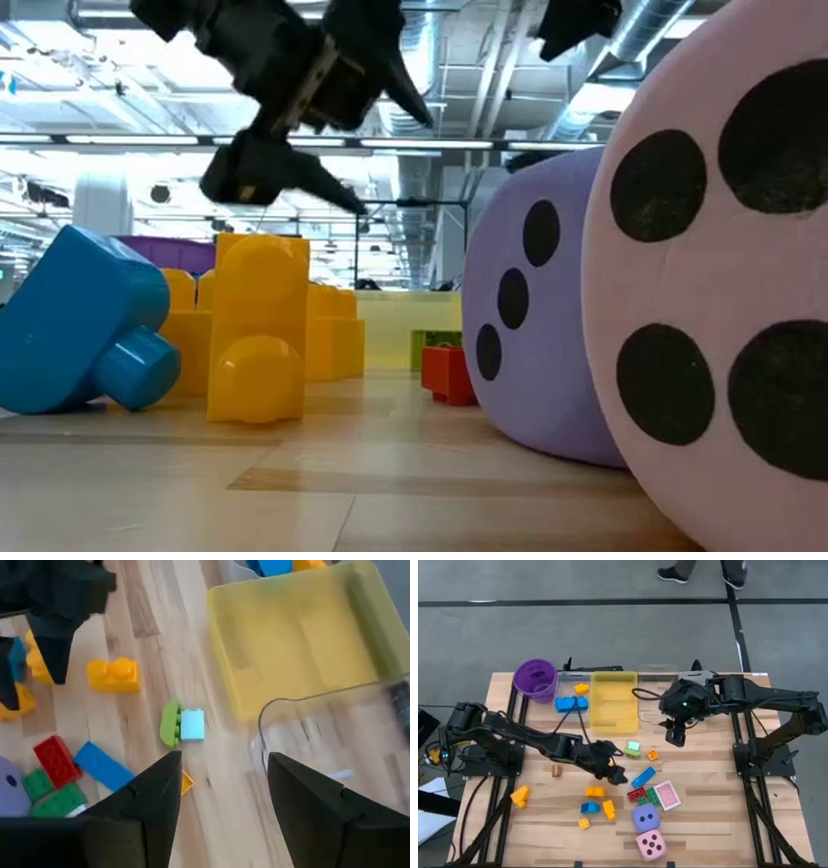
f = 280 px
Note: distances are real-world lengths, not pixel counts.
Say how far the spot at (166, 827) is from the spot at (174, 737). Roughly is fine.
287 mm

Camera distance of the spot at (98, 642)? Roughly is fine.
421 mm

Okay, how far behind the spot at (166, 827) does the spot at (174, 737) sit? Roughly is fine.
285 mm

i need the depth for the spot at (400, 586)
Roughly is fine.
1551 mm

